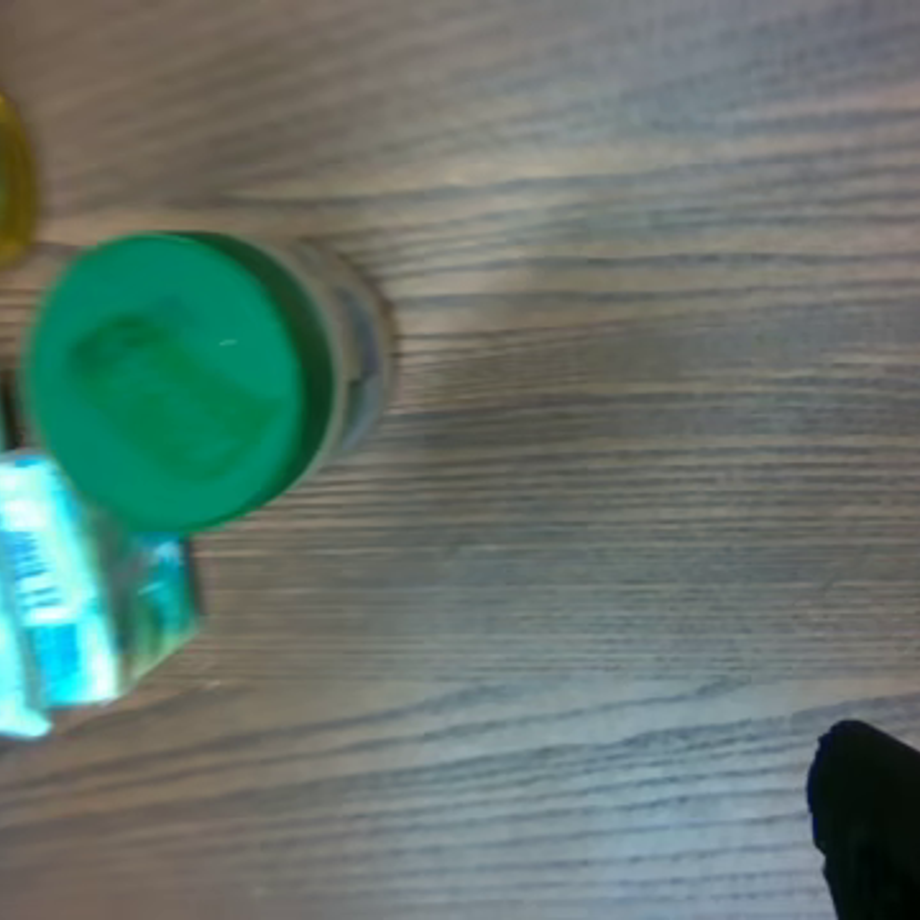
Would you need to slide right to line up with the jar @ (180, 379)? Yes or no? No.
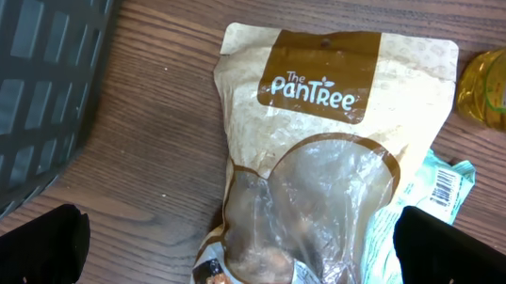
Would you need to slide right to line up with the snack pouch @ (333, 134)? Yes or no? Yes.
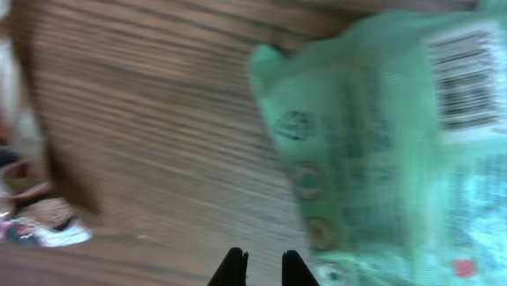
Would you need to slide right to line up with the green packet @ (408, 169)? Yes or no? Yes.
